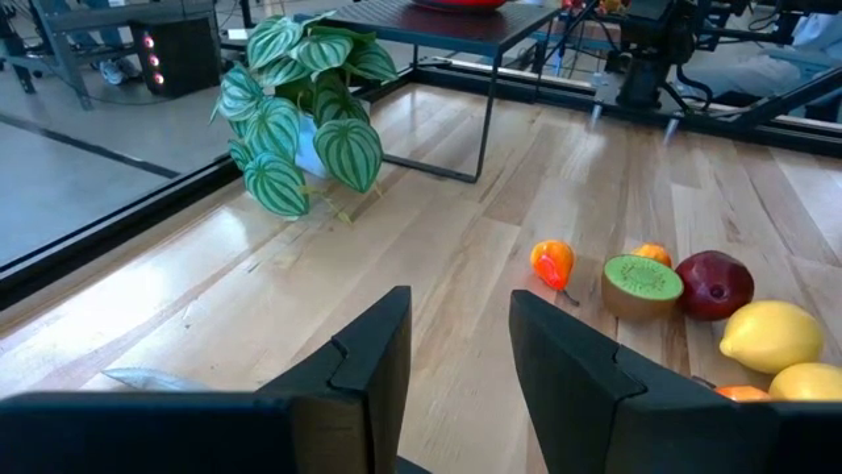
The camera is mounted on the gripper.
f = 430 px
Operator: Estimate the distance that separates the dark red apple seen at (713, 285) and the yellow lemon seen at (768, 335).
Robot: 4.2 cm
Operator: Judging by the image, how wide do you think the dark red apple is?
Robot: Maybe 4.3 cm.
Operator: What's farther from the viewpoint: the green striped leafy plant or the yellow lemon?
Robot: The green striped leafy plant lies farther out.
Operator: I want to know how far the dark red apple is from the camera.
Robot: Maybe 27.8 cm.
